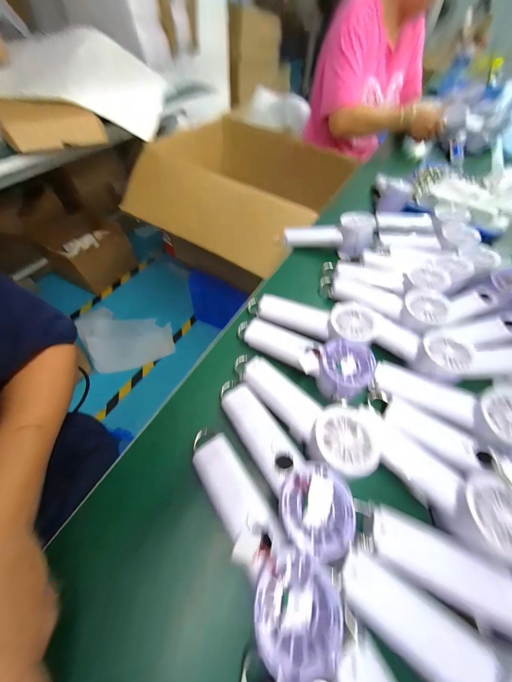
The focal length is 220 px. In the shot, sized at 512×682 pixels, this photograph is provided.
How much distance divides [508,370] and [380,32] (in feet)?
3.526

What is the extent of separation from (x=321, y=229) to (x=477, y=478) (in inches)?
17.84

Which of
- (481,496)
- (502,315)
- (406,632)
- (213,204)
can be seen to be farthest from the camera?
(213,204)

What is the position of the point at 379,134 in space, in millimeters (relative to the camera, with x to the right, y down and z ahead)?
(479, -798, 865)

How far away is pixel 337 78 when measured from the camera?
2.948 ft

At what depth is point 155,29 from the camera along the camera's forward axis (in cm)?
75.9

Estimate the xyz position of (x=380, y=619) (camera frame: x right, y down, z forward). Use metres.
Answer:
(0.105, 0.235, 0.188)

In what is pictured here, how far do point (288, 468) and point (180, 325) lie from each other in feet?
3.779

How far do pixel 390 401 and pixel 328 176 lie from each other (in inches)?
43.88

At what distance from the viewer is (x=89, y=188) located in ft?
4.462

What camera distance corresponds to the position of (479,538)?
0.204 m

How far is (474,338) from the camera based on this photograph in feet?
1.149

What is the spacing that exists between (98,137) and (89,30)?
52.4 centimetres

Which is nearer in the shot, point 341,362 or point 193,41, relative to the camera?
point 341,362

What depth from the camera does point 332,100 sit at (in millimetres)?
997

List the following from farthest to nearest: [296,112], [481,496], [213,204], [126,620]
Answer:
[296,112]
[213,204]
[126,620]
[481,496]

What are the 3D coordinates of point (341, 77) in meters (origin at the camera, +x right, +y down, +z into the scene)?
(0.339, -1.046, 0.887)

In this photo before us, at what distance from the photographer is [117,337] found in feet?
3.409

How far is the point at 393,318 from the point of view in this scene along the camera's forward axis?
0.347 m

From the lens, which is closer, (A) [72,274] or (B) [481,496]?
(B) [481,496]

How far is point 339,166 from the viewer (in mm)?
962

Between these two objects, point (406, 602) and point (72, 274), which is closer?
point (406, 602)

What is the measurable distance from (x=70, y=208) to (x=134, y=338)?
0.762 m
